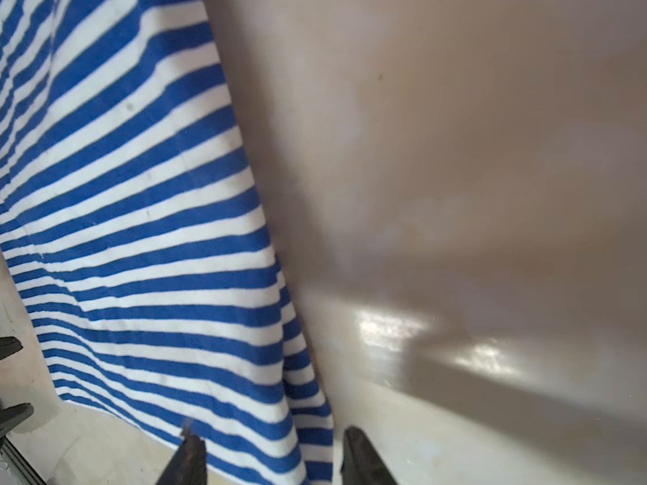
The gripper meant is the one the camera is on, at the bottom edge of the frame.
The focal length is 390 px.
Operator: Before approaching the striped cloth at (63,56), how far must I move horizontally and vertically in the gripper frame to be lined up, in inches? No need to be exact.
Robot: left: 2 inches, up: 3 inches
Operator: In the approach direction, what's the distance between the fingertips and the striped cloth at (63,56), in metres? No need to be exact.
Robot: about 0.05 metres
